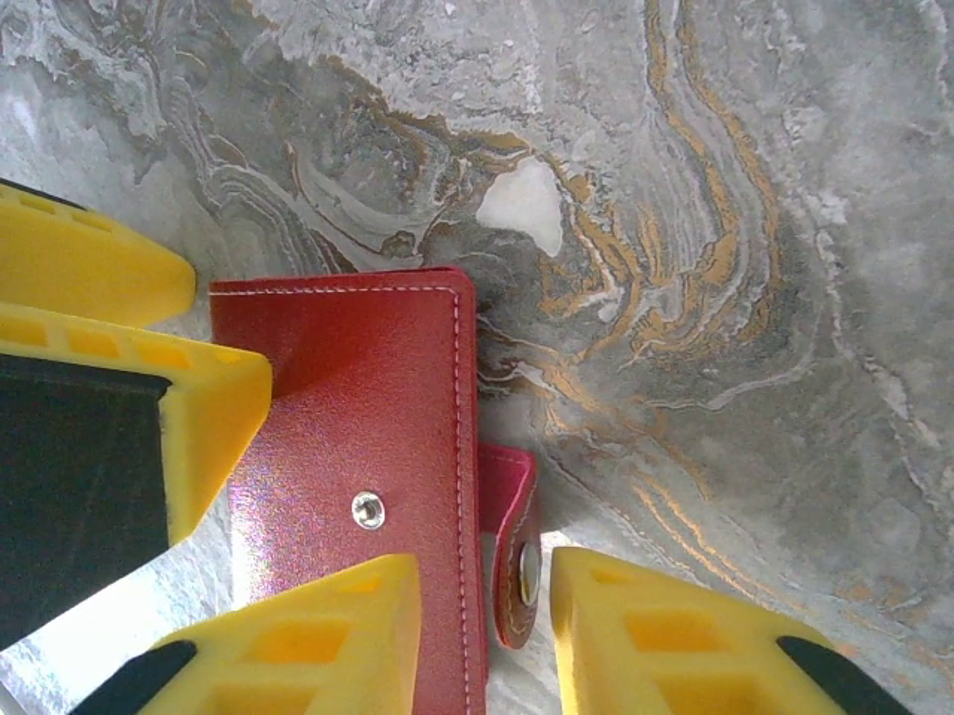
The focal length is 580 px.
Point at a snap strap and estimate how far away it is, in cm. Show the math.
Position in the image: (515, 522)
Endpoints: (506, 447), (516, 648)
Apparent size = sqrt((516 - 506)^2 + (648 - 447)^2) = 201 px
Real size ≈ 4.3 cm
Depth = focal length * real size / apparent size = 580 * 4.3 / 201 = 12.4 cm
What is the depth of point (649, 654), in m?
0.061
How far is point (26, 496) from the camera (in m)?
0.091
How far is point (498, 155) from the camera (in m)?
0.127
